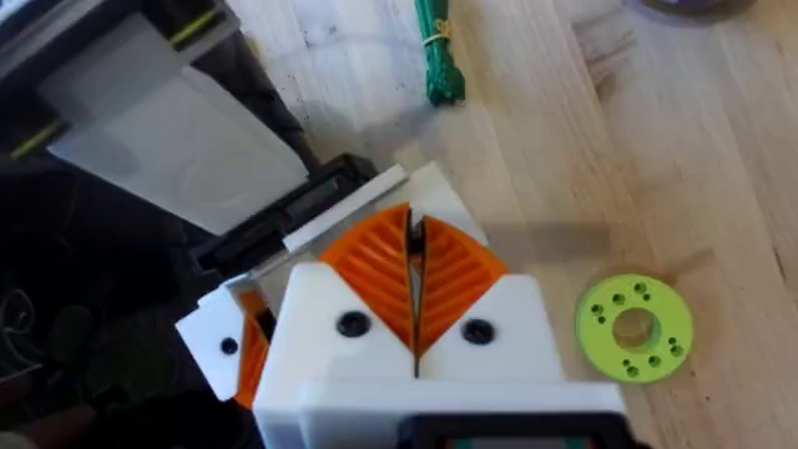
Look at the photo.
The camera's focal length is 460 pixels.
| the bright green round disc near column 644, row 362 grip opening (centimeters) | 9.0 |
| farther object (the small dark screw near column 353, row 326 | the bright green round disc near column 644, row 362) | bright green round disc |
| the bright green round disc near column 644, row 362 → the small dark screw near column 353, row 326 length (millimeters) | 321 |
